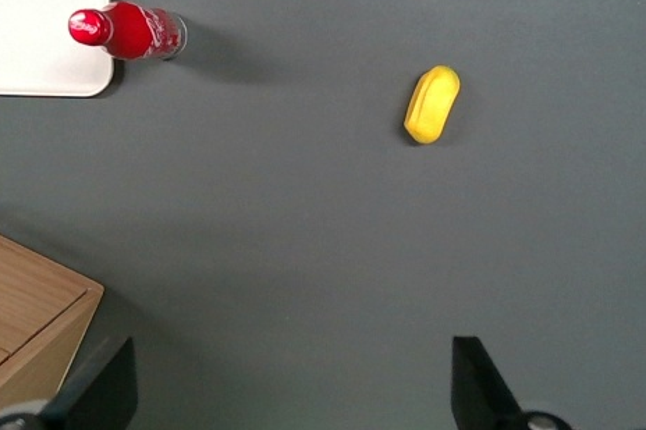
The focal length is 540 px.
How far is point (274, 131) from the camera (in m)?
0.603
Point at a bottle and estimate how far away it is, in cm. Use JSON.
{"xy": [134, 31], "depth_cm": 45.8}
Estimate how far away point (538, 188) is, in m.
0.608
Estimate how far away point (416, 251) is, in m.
0.625
